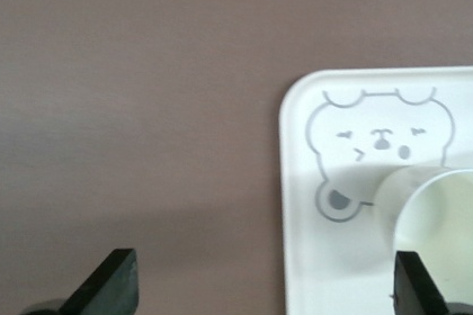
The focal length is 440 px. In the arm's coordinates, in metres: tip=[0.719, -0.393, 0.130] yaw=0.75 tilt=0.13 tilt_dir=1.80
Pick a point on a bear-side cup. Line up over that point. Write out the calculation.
Bear-side cup: pixel (467, 223)
Going straight down, the gripper lands at: (265, 205)
Gap right in the image ≈ 0.136 m
Gap up in the image ≈ -0.015 m
Image right, in the arm's axes = (cos(yaw), sin(yaw)) = (cos(0.75), sin(0.75)) = (0.732, 0.682)
Image up, in the arm's axes = (-sin(yaw), cos(yaw)) = (-0.682, 0.732)
Move = gap right × image right + gap up × image up = 0.136 × (0.732, 0.682) + (-0.015) × (-0.682, 0.732) = (0.110, 0.082) m
Goal = tip + move = (0.719, -0.393) + (0.110, 0.082) = (0.829, -0.311) m
Length of the move = √(0.110² + 0.082²) = 0.137 m
Lined up before the move (within 0.02 m)? 0.137 ≥ 0.02, so no
